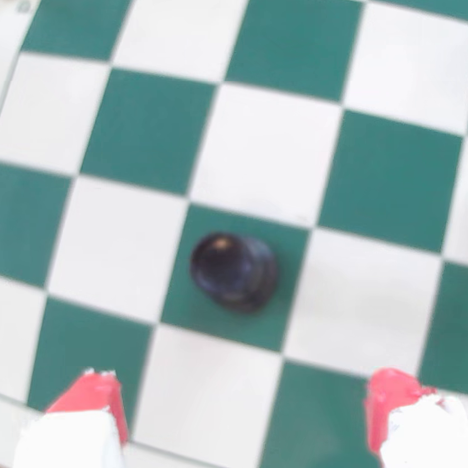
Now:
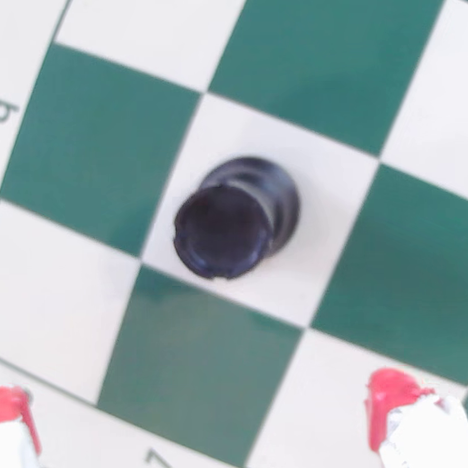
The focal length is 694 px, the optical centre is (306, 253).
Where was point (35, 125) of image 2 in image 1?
out of view
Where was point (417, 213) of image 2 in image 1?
[217, 230]
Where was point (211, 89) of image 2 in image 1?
[83, 172]
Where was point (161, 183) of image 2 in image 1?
[55, 238]
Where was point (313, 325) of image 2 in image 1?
[159, 319]
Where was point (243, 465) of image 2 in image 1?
[127, 437]
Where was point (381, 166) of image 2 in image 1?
[189, 203]
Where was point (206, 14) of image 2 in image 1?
[74, 126]
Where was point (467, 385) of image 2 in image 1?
[277, 350]
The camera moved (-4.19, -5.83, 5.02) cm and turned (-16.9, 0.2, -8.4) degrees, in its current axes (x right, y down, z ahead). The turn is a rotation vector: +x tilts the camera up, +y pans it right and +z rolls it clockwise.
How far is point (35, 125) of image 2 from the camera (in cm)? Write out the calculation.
In image 1: out of view, so can't triangulate
Estimated depth ~ 13.3 cm
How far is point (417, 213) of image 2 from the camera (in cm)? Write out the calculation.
In image 1: (217, 230)
Lens distortion: small
Corrected for the turn = (217, 230) rotated by (16.9, -0.2, 8.4) degrees = (229, 3)
Shift in y = 3 - 213 = -210 px
Pixels from centre = 3 - 253 = -250 px
Depth = (focal length * move down - pixels from centre * move ahead) / shift = (694 * (-5.83) - (-250) * 5.02) / (-210) = (-4046.02 - (-1255)) / (-210) = -2791.02 / (-210) = 13.3 cm
